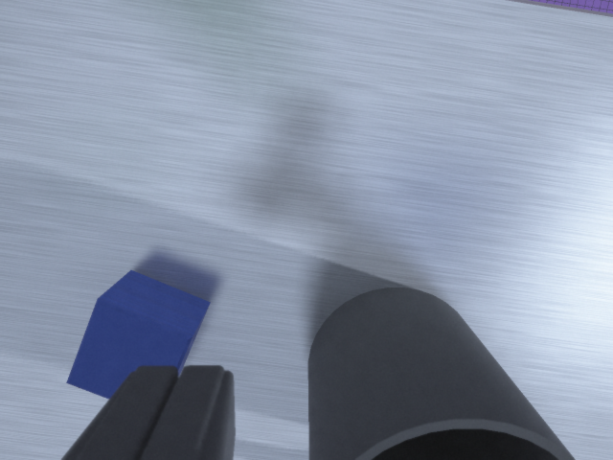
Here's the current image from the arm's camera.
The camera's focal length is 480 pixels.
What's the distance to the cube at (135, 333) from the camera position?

I'd estimate 7.8 in.

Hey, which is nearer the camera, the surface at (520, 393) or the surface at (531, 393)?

The surface at (520, 393) is in front.

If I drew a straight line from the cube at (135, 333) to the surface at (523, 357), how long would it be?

Somewhere around 7.5 in.

